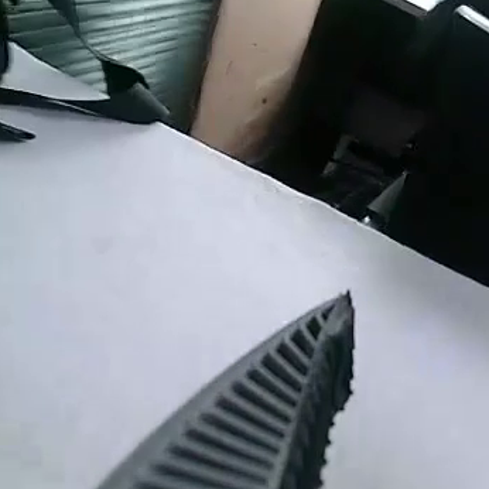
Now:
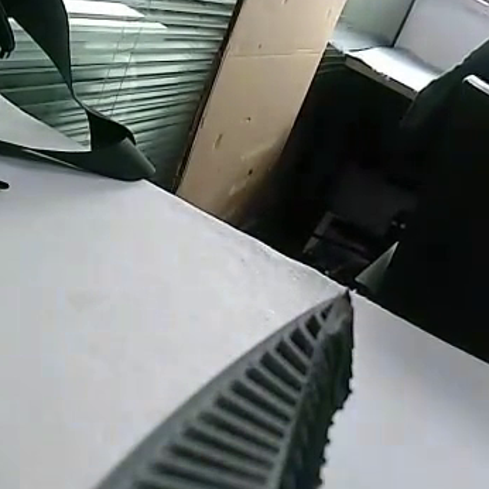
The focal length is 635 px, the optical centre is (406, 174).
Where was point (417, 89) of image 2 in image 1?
[426, 9]
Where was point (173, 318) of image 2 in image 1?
[195, 258]
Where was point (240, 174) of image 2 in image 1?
[255, 103]
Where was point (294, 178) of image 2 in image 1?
[306, 103]
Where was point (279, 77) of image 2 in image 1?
[284, 1]
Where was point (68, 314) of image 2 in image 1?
[97, 259]
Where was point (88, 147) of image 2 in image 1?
[104, 95]
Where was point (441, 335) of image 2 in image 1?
[452, 259]
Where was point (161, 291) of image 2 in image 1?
[182, 233]
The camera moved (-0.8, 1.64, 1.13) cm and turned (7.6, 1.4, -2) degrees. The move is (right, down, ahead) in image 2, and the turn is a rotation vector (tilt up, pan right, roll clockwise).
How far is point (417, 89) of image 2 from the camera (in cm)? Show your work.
Match in image 1: (426, 9)
Lens distortion: small
Without the rotation = (426, 9) rotated by (-7.6, -1.4, 2) degrees = (414, 97)
Shift in y = 97 − 89 = 8 px, too small to triangulate
Estimated depth ≈ 176.8 cm
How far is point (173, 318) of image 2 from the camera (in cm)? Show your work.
Match in image 1: (195, 258)
Lens distortion: small
Without the rotation = (195, 258) rotated by (-7.6, -1.4, 2) degrees = (167, 339)
Shift in y = 339 − 318 = 21 px
Pixels from centre = 339 − 174 = 165 px
Depth = (focal length × move down − pixels from centre × move ahead) / shift = (635 × 1.64 − 165 × 1.13) / 21 = (1041.4 − 186.45) / 21 = 854.95 / 21 = 40.7 cm
